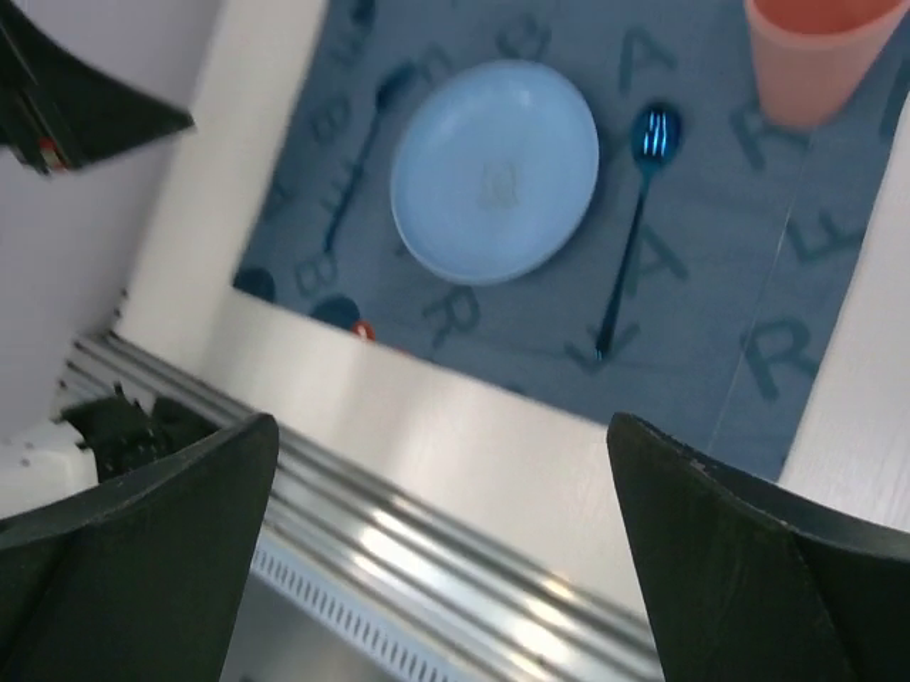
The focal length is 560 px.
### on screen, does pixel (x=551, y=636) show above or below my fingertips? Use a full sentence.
Pixel (x=551, y=636) appears below the fingertips in the camera image.

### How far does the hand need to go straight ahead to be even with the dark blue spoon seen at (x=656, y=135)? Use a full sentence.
The approach-axis offset between the TCP and the dark blue spoon seen at (x=656, y=135) is 32.9 cm.

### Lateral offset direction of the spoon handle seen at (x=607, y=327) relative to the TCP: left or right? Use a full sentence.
With respect to the fingers, the spoon handle seen at (x=607, y=327) is located on the right.

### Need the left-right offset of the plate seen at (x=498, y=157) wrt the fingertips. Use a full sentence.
The side-to-side move that centers the gripper on the plate seen at (x=498, y=157) is 4.5 cm to the right.

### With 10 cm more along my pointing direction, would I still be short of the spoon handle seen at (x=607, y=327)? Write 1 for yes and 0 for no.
1

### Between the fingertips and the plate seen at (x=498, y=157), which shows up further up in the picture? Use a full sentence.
In the picture, the plate seen at (x=498, y=157) appears further up.

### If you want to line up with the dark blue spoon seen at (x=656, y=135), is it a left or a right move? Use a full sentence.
To line up with the dark blue spoon seen at (x=656, y=135), the gripper must shift right.

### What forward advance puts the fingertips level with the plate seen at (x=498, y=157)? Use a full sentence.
Only counting the approach direction, the plate seen at (x=498, y=157) is forward of the fingertip plane by 38.5 cm.

